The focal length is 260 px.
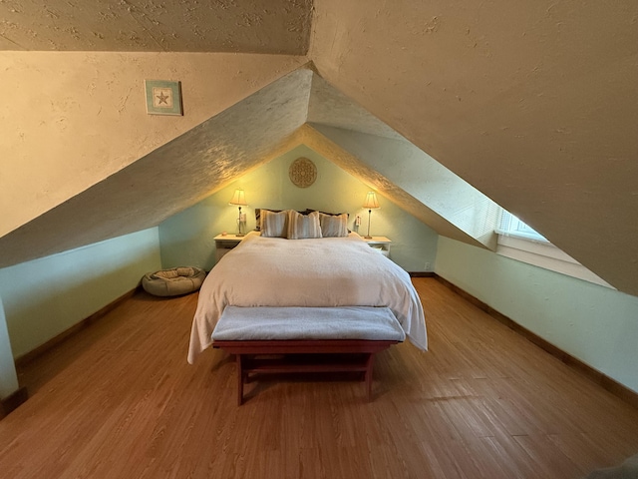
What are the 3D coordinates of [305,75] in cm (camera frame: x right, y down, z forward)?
(-8, -92, 149)

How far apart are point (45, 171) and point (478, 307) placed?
370 centimetres

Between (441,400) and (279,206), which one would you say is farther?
(279,206)

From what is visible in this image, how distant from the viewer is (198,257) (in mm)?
3801

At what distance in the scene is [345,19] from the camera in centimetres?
85

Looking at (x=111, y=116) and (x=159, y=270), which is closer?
(x=111, y=116)

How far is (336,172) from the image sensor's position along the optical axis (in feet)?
12.6

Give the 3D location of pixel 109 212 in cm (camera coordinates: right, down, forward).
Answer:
(-140, -18, 176)

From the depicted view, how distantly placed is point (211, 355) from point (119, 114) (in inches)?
66.0

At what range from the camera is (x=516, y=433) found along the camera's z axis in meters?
1.42

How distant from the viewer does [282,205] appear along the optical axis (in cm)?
386

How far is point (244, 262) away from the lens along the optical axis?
6.83 feet

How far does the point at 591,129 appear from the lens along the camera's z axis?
63 cm

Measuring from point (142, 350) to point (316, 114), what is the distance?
93.9 inches

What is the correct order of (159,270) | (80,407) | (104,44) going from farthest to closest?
(159,270) → (80,407) → (104,44)

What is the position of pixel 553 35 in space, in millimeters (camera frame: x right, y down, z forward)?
(439, -381, 494)

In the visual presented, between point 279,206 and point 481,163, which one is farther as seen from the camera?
point 279,206

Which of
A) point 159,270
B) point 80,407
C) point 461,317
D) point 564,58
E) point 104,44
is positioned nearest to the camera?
point 564,58

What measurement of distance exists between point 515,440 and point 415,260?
9.17ft

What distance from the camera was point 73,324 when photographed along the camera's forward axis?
2.24 meters

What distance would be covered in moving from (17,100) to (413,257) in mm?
4084

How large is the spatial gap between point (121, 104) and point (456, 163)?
1.58m

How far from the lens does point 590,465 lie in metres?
1.25
